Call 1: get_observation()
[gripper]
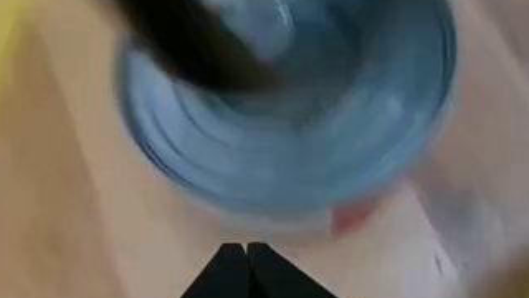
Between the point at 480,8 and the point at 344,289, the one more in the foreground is the point at 344,289.
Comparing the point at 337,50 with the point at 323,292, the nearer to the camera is the point at 323,292.
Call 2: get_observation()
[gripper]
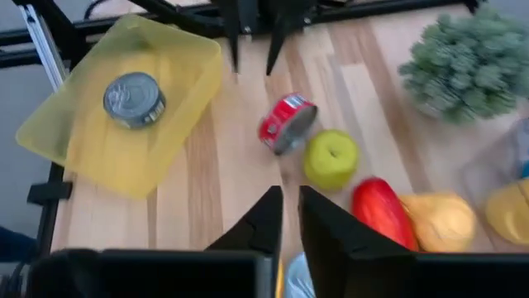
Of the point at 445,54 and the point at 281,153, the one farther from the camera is the point at 281,153.
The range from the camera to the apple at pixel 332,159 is 32.3 centimetres.
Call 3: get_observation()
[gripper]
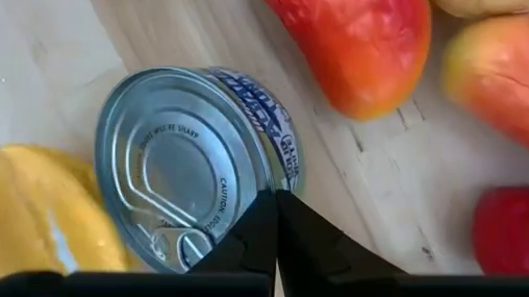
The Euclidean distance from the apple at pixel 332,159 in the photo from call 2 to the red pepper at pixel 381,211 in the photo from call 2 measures 8.1 centimetres.
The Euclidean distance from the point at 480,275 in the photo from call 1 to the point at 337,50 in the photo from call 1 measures 6.9 centimetres.
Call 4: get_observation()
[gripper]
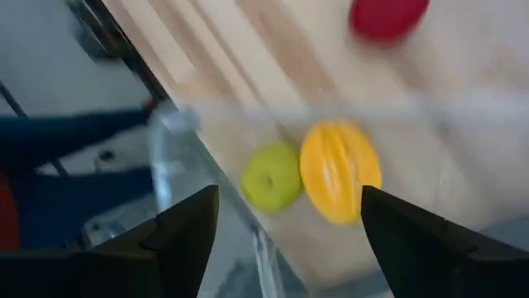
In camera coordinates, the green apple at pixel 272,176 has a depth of 26.1 centimetres.
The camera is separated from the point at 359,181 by 24.8 centimetres.
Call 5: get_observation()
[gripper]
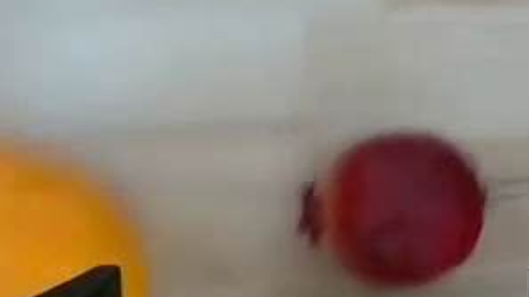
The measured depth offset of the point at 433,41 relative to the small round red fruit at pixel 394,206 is 4.5 centimetres.
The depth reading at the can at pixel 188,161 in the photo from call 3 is 12.0 centimetres.
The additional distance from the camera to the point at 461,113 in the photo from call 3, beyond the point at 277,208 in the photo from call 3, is 9.5 centimetres.
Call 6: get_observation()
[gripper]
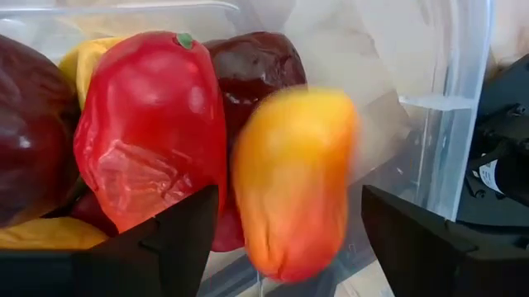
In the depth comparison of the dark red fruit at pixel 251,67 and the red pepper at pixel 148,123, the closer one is the red pepper.
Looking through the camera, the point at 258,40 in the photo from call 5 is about 19.1 centimetres away.
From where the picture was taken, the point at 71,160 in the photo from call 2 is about 40.7 centimetres away.
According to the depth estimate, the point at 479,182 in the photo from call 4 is 26.7 centimetres from the camera.
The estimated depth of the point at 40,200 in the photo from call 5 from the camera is 14.3 centimetres.
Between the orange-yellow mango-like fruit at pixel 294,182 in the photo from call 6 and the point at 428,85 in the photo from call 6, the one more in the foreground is the orange-yellow mango-like fruit at pixel 294,182 in the photo from call 6.
